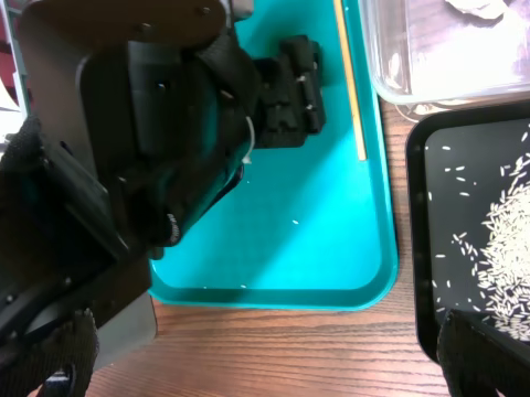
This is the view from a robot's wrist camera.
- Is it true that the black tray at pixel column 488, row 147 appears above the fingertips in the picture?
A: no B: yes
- B
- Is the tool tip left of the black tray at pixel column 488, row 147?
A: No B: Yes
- B
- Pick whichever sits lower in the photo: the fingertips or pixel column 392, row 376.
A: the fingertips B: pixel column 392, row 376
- B
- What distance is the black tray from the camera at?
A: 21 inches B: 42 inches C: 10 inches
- C
